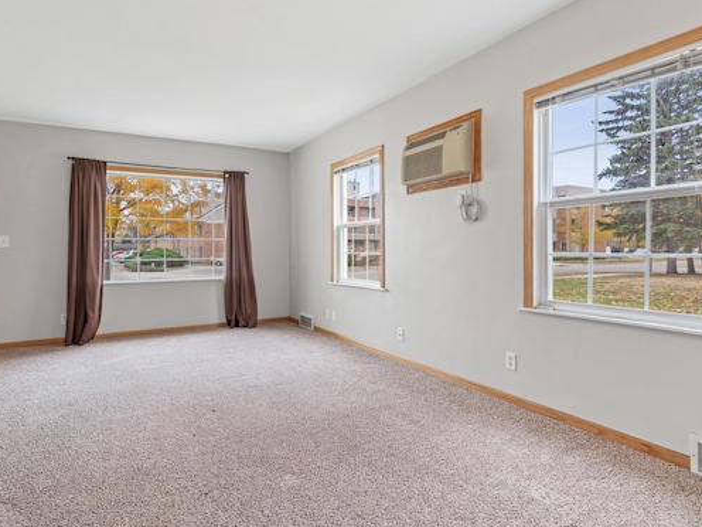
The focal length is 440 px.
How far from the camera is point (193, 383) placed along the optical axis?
134 inches

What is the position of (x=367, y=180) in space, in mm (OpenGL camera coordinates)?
(159, 888, -4698)

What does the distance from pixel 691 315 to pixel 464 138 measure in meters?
1.71

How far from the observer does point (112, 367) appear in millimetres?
3791

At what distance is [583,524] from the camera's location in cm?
181

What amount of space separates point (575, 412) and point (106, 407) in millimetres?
2961

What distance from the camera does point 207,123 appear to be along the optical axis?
4.72 m

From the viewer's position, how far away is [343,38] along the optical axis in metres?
2.96

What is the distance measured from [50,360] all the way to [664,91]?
201 inches

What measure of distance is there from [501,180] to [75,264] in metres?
4.40

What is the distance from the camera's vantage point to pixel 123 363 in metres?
3.94

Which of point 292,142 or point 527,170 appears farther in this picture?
point 292,142

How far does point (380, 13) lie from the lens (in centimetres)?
266

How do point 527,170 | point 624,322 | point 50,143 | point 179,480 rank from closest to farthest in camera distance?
point 179,480 < point 624,322 < point 527,170 < point 50,143

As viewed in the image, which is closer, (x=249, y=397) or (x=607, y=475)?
(x=607, y=475)

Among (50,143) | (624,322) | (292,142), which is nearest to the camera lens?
(624,322)

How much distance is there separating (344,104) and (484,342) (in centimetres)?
257

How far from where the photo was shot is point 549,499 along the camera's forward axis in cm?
196

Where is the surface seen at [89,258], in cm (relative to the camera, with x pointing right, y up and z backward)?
(-295, 6, -468)

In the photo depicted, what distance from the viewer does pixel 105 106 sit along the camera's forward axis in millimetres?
4045

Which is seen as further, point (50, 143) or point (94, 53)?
point (50, 143)

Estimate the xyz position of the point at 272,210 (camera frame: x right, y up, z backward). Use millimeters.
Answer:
(-1115, 746, -6038)

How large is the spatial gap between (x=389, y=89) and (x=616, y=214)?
2.18m
